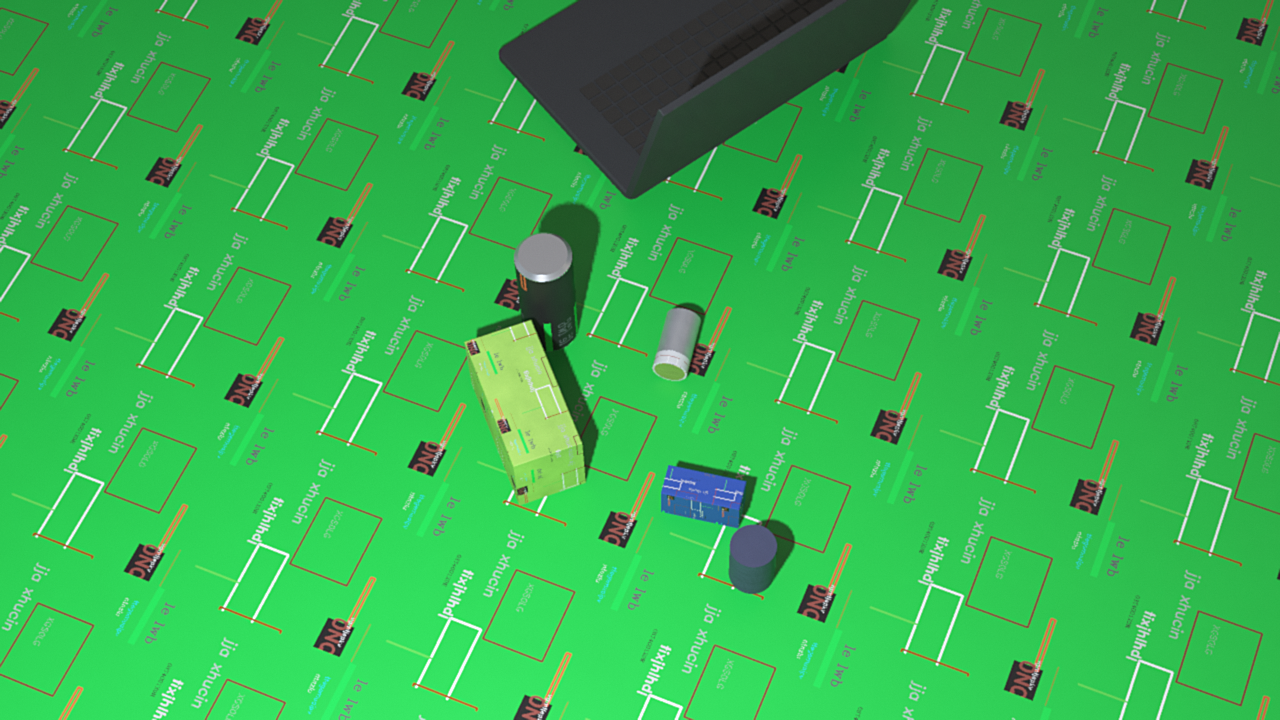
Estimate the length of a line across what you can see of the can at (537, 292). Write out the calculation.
True span ≈ 5.2 cm
Edges: (518, 294), (574, 289)
Span in the image = sqrt((574 - 518)^2 + (294 - 289)^2) = 56 px
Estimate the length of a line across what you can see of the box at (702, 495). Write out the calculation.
True span ≈ 7.5 cm
Edges: (662, 487), (743, 505)
Span in the image = sqrt((743 - 662)^2 + (505 - 487)^2) = 83 px
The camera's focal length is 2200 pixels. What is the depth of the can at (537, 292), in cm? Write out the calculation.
Distance from the camera = focal length * true span / span in the image = 2200 * 5.2 / 56 = 204.3 cm
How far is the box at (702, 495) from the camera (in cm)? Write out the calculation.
Distance from the camera = focal length * true span / span in the image = 2200 * 7.5 / 83 = 198.8 cm
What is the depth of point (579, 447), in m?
1.963
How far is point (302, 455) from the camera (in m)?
2.046
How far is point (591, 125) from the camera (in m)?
2.213
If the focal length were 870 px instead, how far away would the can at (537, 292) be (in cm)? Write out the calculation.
Distance from the camera = focal length * true span / span in the image = 870 * 5.2 / 56 = 80.8 cm
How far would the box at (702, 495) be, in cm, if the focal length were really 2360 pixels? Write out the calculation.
Distance from the camera = focal length * true span / span in the image = 2360 * 7.5 / 83 = 213.3 cm
